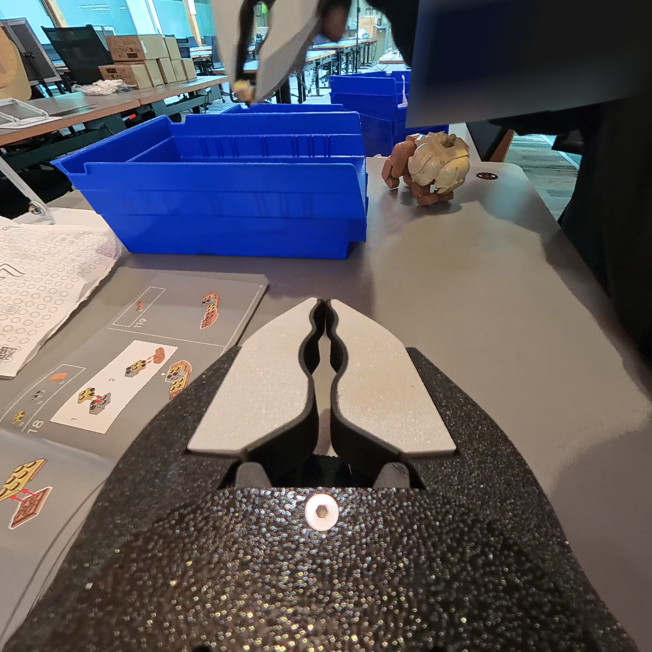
Operator: What's the distance to the surface at (300, 381) from the camera position?
Robot: 0.08 metres.
Operator: Find which of the surface at (189, 442) and the surface at (193, 226) lies farther from the camera.
Robot: The surface at (193, 226).
Operator: dist the surface at (300, 381) to the surface at (15, 10)?
Robot: 7.12 metres.
Operator: Now find how far the surface at (448, 395) is from the surface at (570, 157).
Robot: 3.94 metres.
